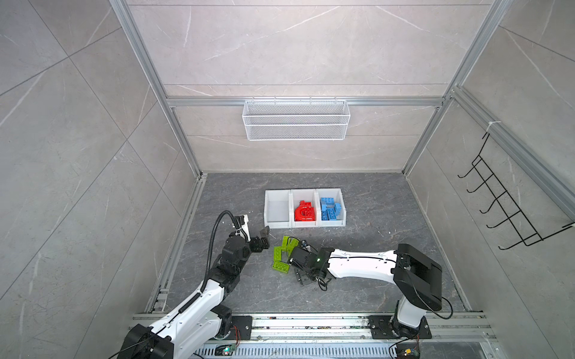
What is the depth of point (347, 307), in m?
0.798
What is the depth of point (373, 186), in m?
1.169
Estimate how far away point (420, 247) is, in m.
0.953
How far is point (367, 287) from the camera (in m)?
0.839
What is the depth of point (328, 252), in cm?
62.0
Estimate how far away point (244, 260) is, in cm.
66.9
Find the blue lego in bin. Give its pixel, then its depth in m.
(325, 215), 1.021 m
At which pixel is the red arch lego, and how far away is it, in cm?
(304, 211), 101.5 cm
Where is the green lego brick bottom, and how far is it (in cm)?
(280, 265), 87.2 cm
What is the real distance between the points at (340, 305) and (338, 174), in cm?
66.7
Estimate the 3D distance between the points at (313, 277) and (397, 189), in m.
0.748
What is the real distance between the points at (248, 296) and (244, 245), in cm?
29.7
